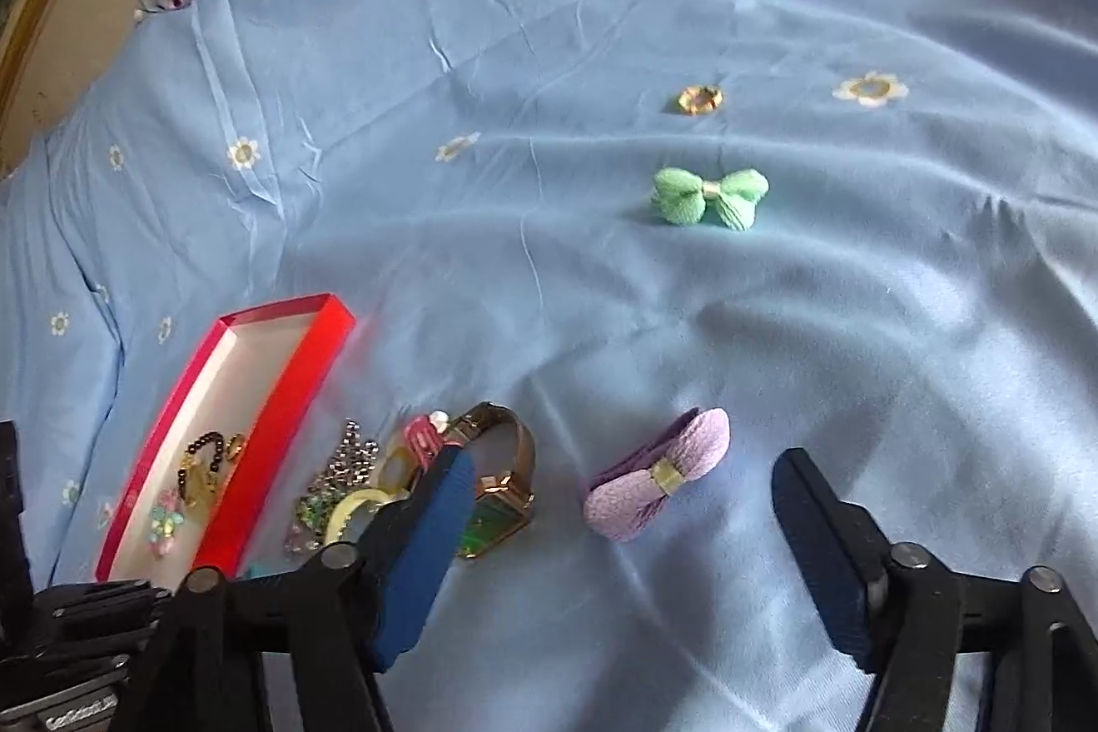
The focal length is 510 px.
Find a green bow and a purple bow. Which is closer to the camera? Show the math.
Green bow: pixel (681, 196), depth ≈ 20.7 cm
Purple bow: pixel (630, 493), depth ≈ 13.1 cm
Comparison: 13.1 < 20.7
Closer: purple bow
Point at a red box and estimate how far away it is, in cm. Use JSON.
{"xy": [260, 365], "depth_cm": 33.7}
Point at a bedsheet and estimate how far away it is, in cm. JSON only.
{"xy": [995, 290], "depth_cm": 14.5}
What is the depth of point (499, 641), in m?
0.13
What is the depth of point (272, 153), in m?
0.49
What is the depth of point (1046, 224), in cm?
14.2
